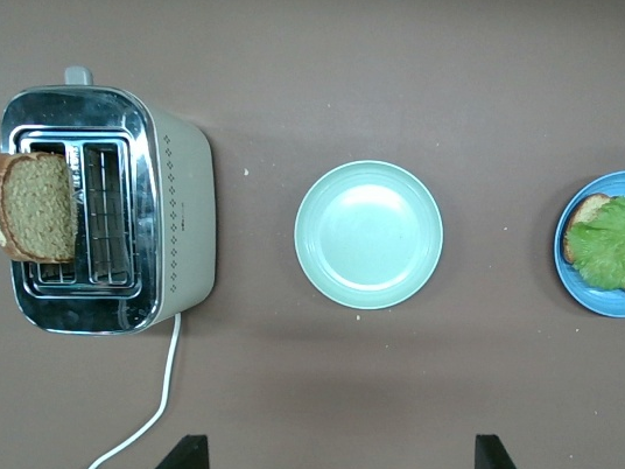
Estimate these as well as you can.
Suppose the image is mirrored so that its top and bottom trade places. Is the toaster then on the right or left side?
left

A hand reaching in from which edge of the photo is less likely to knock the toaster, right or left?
right

